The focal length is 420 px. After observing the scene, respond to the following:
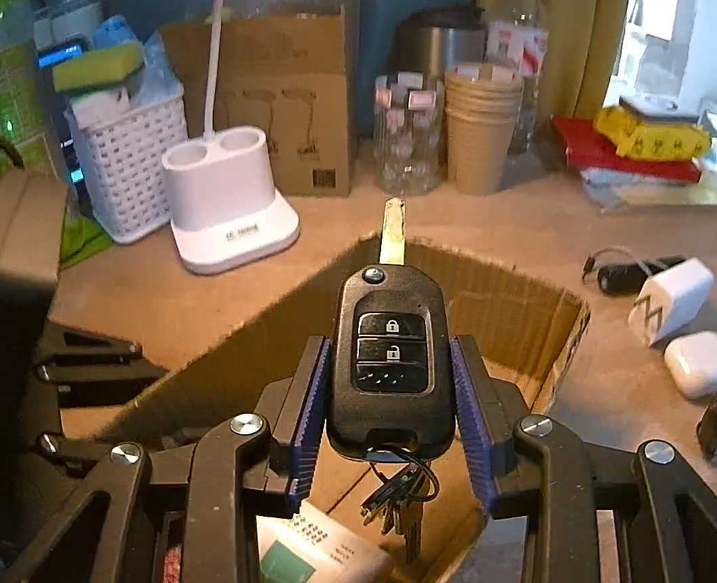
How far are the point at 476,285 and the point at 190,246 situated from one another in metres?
0.223

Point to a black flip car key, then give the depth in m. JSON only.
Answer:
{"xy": [390, 360], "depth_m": 0.110}

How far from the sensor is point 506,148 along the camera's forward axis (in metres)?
0.352

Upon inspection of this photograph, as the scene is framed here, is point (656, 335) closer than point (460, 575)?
No

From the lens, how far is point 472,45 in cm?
34.6

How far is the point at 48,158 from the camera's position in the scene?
0.265 metres

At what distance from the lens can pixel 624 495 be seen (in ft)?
0.209

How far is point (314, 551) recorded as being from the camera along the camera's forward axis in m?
0.128

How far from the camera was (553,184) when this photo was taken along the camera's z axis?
39.6 centimetres

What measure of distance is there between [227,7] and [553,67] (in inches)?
14.58

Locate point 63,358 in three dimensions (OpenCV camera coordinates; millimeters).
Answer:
(-136, 35, 157)

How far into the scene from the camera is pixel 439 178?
39.5 centimetres

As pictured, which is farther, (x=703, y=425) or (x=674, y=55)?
(x=674, y=55)

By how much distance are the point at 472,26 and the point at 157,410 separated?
405mm

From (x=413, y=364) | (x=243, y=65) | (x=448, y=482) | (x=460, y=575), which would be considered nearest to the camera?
(x=413, y=364)

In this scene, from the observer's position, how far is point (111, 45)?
0.265 meters

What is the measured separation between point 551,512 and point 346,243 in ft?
0.965

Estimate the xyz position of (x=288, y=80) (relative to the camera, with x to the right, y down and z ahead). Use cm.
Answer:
(-6.1, -17.3, 31.2)
